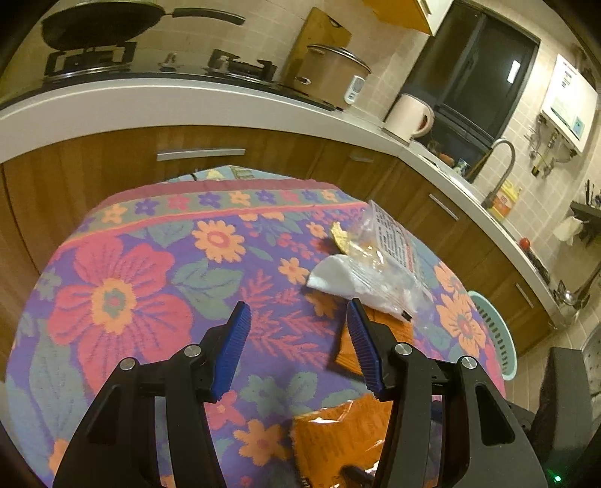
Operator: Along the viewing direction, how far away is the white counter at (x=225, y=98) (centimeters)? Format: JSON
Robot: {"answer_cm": 24.5}
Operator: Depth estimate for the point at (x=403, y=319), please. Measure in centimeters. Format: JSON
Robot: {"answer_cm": 19.6}
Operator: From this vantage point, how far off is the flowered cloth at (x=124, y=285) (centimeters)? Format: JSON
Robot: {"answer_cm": 14.1}
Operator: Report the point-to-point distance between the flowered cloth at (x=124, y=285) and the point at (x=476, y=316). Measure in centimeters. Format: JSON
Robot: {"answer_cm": 47.2}
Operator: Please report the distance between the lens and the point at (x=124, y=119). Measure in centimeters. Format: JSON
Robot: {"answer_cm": 17.0}
